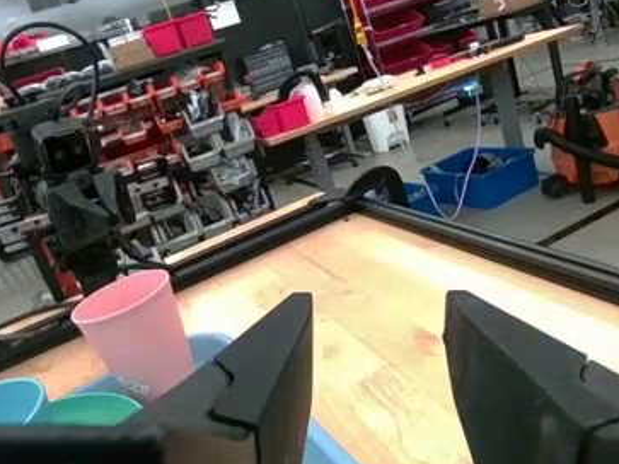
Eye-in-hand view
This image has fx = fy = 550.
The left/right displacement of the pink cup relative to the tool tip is 16 cm left.
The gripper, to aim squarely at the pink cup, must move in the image down.
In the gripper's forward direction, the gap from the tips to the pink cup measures 27 cm.
